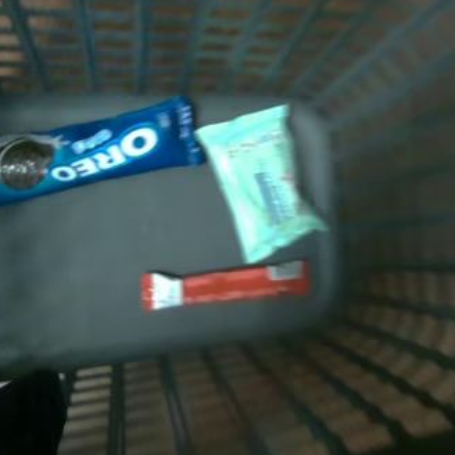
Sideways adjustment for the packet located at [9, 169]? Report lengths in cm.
Left: 20.6 cm.
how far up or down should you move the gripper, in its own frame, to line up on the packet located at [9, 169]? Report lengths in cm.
Down: 3.5 cm.
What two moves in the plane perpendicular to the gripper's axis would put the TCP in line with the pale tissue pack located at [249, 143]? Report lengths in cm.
Left: 2.5 cm, then down: 3.4 cm.
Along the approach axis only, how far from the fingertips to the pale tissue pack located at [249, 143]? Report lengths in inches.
Approx. 13.2 in.
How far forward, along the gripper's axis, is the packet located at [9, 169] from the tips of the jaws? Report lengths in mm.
Approx. 261 mm.
